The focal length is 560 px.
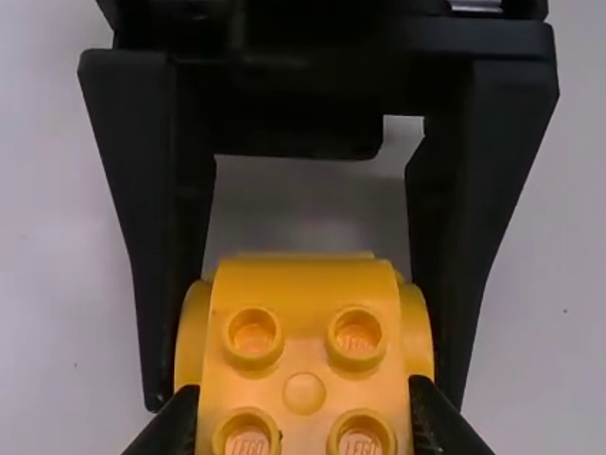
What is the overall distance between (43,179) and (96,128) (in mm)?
80

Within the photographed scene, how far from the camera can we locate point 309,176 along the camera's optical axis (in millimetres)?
184

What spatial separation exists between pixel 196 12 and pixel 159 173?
0.112 feet

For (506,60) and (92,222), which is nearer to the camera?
(506,60)

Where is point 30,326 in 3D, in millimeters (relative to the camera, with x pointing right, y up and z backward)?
(-74, -27, -151)

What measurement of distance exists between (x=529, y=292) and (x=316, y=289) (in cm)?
9.2

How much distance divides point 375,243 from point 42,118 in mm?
126

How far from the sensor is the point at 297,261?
0.333 ft

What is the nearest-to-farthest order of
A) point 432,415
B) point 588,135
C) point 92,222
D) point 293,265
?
point 432,415 → point 293,265 → point 92,222 → point 588,135

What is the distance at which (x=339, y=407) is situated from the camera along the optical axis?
0.08 metres

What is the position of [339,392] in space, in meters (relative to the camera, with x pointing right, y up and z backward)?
(0.005, -0.025, -0.084)

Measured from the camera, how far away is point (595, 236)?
173mm

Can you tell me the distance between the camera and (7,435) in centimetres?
13.5

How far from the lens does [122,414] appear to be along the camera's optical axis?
0.454 ft

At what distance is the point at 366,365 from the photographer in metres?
0.09

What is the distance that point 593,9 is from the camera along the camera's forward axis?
0.24m

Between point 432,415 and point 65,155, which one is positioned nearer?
point 432,415

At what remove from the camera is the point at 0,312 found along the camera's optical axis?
153mm

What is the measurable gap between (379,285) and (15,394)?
4.01 inches

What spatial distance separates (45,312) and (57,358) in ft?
0.05

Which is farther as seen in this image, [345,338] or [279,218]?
[279,218]

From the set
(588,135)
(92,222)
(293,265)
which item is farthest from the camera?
(588,135)

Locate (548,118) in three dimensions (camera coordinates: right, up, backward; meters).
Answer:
(0.050, 0.022, -0.113)
